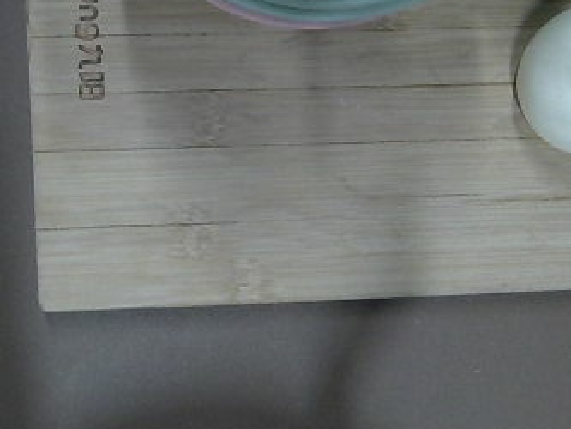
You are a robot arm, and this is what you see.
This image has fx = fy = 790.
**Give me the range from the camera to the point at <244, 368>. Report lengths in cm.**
It's 33.4 cm away.

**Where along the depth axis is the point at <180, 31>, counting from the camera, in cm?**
I'd estimate 30.0 cm.

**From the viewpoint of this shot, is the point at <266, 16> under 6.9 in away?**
no

